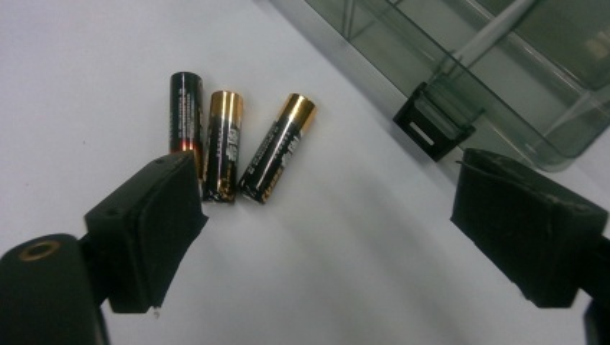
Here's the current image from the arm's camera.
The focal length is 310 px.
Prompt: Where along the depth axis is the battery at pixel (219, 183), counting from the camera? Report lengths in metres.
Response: 0.128 metres

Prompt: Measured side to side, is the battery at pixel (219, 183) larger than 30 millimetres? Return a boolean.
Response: false

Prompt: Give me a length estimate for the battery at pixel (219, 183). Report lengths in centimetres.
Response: 4.8 centimetres

